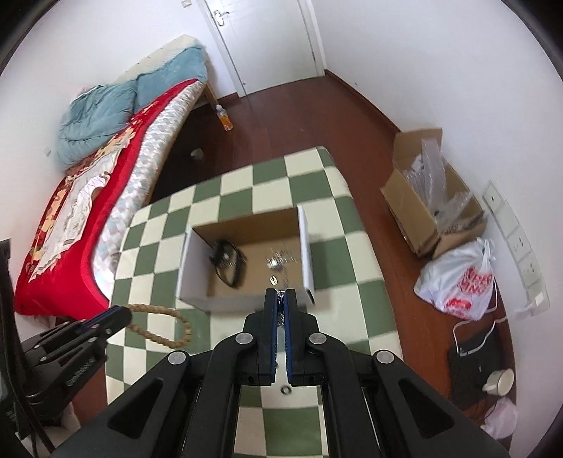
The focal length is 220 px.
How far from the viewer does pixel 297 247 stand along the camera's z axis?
1.135 ft

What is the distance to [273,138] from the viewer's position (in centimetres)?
131.6

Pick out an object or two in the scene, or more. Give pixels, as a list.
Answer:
- bead bracelet (160, 326)

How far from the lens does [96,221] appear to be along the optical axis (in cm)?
51.4

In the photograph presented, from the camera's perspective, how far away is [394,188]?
2.344ft

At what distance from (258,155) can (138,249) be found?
987 millimetres

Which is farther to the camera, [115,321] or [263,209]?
[263,209]

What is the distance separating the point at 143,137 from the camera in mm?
808

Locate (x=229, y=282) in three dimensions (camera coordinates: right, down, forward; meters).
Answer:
(-0.082, 0.070, 0.345)

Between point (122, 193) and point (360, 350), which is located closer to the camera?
point (360, 350)

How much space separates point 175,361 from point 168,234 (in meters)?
0.45

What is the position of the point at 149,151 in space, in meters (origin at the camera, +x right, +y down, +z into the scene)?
(-0.568, -0.382, 0.767)

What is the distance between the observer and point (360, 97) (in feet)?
4.23

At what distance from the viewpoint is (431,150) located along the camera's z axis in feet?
2.06

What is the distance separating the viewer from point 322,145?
116.3 centimetres

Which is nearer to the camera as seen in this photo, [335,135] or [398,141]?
[398,141]

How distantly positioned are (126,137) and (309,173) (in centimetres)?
122.2

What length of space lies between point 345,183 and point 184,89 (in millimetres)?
1515
